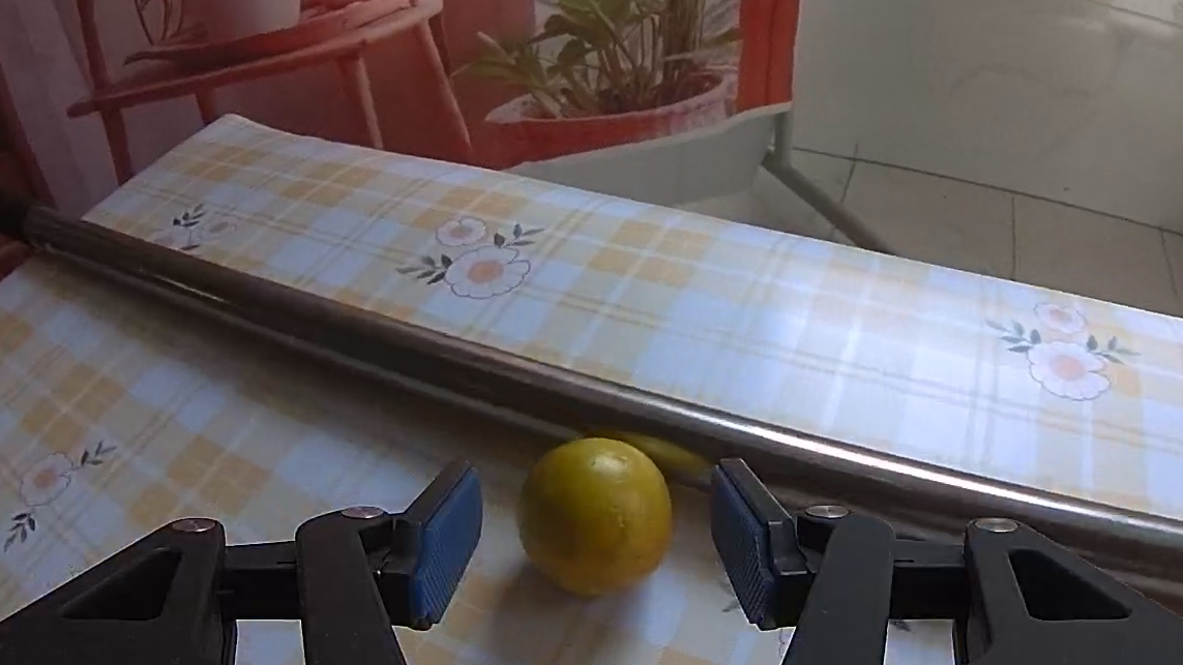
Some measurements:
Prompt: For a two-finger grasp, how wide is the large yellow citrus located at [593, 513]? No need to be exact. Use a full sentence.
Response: Width-wise, the large yellow citrus located at [593, 513] comes in at 46 millimeters.

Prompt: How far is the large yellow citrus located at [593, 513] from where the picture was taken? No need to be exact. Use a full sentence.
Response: The range from the camera to the large yellow citrus located at [593, 513] is 215 millimeters.

